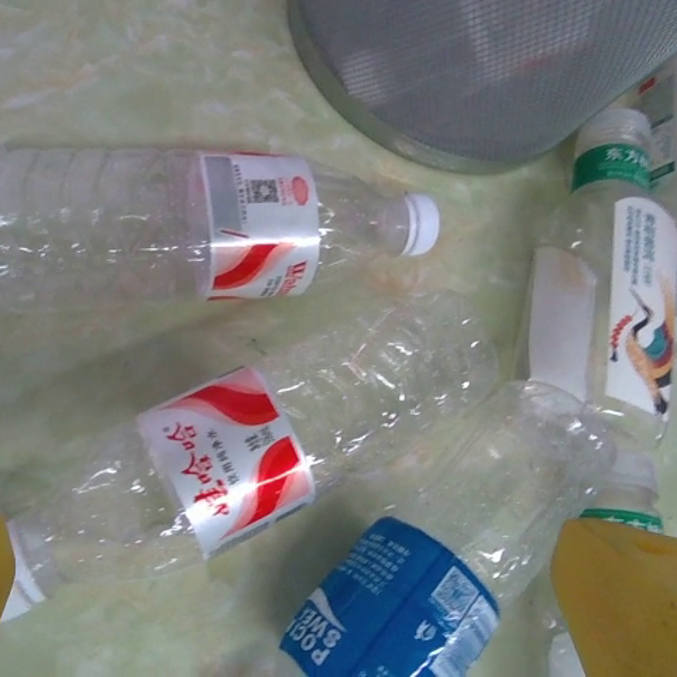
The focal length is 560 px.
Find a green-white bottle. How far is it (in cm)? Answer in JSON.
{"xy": [633, 303], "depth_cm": 26.7}
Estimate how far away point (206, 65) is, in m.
0.325
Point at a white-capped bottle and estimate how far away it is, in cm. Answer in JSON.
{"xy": [177, 227], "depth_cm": 22.8}
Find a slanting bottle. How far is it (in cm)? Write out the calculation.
Position in the image: (247, 459)
Edges: (201, 387), (270, 524)
Size in pixels = sqrt((270 - 201)^2 + (524 - 387)^2) = 153 px
Physical size ≈ 5.8 cm
Distance = focal length * physical size / size in pixels = 560 * 5.8 / 153 = 21.2 cm
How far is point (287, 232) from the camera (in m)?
0.237
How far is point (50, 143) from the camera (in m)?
0.286
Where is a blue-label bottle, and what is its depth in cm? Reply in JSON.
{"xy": [388, 605], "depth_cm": 20.2}
